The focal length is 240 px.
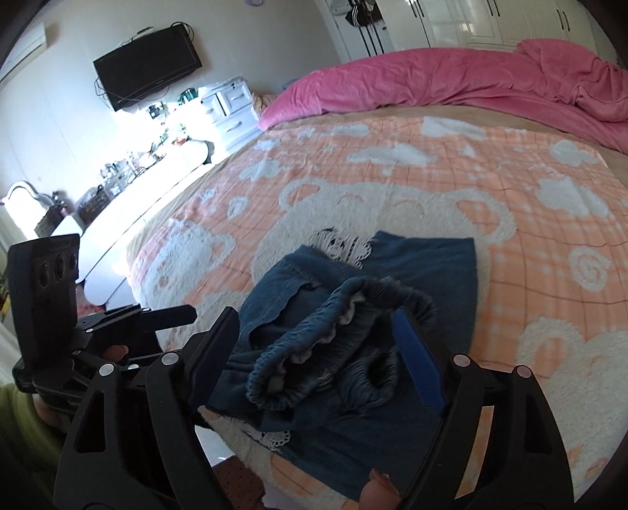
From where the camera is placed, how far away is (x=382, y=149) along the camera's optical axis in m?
0.441

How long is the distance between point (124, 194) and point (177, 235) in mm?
1014

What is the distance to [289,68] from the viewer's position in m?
2.066

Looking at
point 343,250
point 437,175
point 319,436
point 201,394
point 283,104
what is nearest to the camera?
point 201,394

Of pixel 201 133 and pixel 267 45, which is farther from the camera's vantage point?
pixel 267 45

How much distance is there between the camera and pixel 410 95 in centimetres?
62.0

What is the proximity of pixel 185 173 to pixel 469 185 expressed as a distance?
4.901 ft

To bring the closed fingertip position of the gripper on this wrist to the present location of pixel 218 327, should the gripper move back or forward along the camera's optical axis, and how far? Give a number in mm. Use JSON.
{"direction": "back", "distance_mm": 41}

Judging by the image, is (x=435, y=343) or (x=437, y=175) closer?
(x=435, y=343)

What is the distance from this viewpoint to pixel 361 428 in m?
0.128

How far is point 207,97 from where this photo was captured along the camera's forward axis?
1276mm

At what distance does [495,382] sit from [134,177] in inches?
71.00

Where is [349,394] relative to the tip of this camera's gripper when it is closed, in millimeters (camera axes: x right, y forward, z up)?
(21, 2, -54)

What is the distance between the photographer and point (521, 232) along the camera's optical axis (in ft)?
0.649

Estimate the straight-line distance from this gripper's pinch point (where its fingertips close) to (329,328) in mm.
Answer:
12

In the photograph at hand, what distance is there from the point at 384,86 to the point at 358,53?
2.860m

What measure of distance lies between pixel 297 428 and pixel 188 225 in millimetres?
492

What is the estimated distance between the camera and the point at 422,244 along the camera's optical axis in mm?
205

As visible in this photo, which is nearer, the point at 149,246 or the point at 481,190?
the point at 481,190

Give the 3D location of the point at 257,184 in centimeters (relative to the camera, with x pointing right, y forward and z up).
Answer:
(-12.4, 50.8, 14.3)

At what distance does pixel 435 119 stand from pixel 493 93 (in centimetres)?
29.9

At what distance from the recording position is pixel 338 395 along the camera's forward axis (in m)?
0.134

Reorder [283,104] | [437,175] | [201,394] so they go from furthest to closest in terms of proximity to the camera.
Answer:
[283,104]
[437,175]
[201,394]

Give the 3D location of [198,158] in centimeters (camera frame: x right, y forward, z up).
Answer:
(-73.2, 133.8, 58.2)

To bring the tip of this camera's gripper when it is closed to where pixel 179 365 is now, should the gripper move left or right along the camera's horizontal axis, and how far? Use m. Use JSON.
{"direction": "left", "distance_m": 0.046}

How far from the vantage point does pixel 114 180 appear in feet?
3.702

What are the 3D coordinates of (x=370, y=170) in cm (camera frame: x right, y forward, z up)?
(9.8, 39.5, 13.7)
